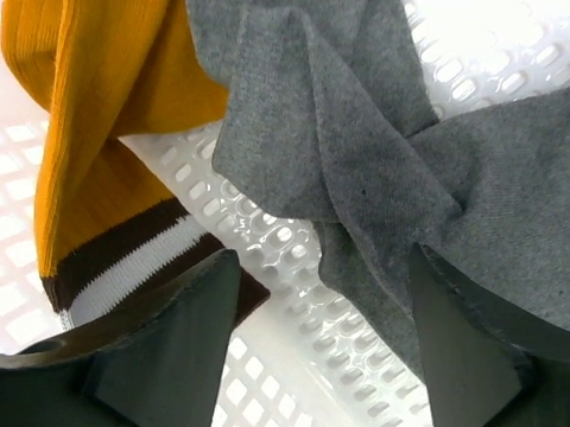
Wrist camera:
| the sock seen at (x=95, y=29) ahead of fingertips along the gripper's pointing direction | 4cm. |
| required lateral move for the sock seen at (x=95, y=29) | Left. |
